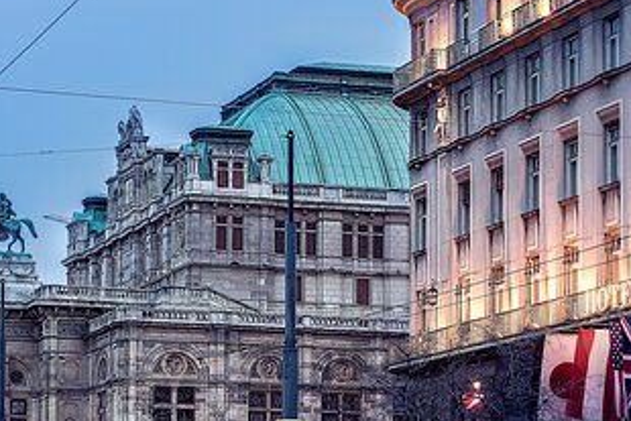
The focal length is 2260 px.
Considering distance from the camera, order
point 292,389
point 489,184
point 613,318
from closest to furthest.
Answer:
point 292,389 → point 613,318 → point 489,184

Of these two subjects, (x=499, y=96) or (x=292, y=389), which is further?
(x=499, y=96)

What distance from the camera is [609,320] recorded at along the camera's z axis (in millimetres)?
65815

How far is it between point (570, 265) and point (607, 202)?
286 cm

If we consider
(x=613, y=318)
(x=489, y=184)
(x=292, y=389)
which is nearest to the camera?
(x=292, y=389)

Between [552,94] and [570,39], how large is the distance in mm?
1837

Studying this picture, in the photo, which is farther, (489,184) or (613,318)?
(489,184)

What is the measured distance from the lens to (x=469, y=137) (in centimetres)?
7807

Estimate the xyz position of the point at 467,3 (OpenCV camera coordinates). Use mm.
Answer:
(5335, -7313, 79726)

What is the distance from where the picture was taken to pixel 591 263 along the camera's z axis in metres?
68.4

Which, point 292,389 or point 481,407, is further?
point 481,407

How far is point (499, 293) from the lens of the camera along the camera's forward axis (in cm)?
7502

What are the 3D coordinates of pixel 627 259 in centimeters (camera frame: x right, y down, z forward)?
(905, 142, 6595)

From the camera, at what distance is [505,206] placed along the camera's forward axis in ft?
247

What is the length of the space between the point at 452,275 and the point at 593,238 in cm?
1163

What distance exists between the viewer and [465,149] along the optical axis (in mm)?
79197

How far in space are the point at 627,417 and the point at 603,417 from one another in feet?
2.20

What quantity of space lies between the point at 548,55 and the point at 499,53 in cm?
312

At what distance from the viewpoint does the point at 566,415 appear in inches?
2477

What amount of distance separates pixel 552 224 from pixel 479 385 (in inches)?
222

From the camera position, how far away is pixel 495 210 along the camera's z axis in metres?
76.5

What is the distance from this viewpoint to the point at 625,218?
2611 inches

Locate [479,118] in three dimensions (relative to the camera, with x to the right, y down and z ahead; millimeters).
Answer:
(5623, -3148, 77832)
